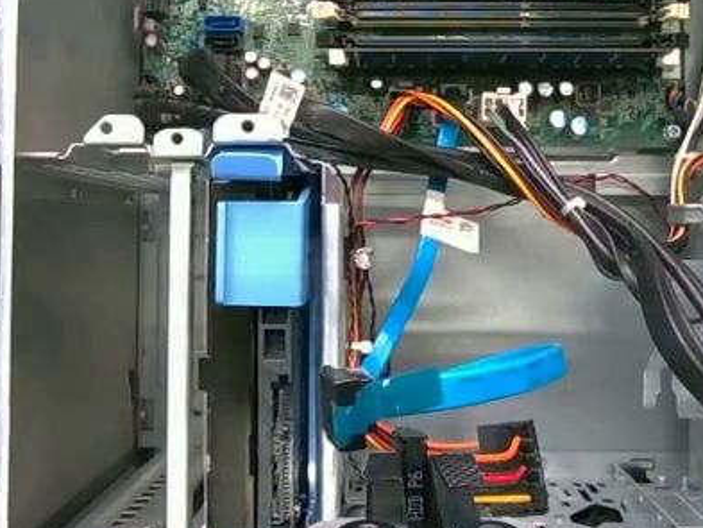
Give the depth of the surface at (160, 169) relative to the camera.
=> 217 mm
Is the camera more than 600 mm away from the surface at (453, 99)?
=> no
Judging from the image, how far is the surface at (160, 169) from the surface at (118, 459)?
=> 146 mm
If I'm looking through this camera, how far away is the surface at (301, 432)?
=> 189 mm
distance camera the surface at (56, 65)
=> 224 mm
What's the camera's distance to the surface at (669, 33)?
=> 290 mm
